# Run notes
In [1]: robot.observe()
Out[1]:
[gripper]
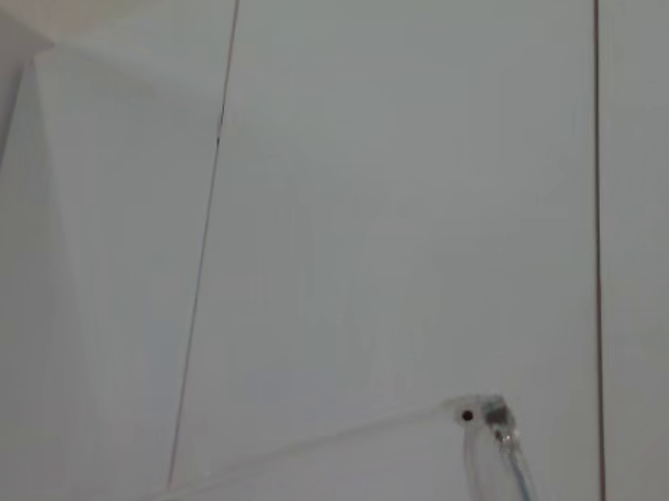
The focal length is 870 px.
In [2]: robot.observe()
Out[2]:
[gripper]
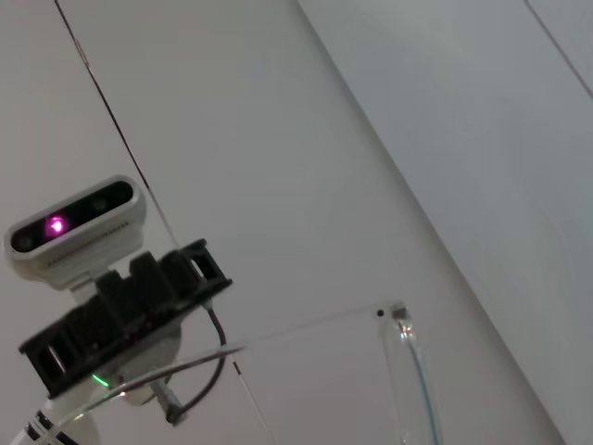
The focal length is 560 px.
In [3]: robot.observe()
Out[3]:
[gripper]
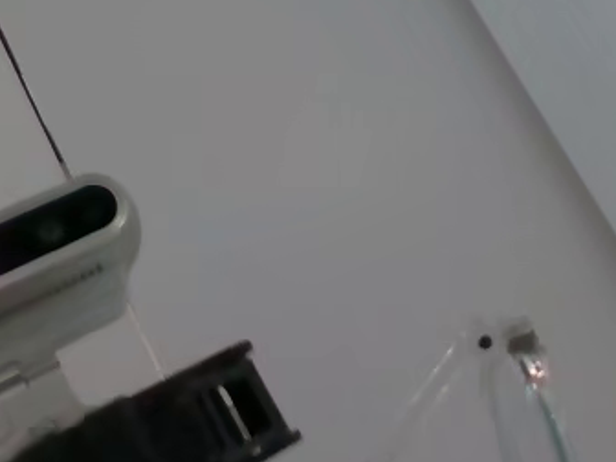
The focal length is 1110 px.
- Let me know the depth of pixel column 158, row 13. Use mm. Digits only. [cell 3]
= 788
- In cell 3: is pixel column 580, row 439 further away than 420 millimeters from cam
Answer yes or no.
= yes
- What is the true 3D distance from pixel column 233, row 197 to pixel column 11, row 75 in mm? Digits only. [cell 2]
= 327
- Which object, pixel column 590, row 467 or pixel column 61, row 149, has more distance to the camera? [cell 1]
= pixel column 61, row 149
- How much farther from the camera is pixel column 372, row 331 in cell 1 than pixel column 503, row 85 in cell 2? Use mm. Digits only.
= 109
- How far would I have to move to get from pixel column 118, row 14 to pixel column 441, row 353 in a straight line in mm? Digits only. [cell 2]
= 651
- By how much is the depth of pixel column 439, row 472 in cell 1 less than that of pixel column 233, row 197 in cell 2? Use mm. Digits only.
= 139
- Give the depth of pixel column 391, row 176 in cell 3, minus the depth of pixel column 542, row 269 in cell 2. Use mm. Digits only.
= 128
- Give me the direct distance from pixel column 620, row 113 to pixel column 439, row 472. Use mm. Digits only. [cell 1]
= 286
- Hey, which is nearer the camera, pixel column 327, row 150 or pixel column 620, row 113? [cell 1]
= pixel column 620, row 113
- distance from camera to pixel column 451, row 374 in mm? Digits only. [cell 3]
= 761
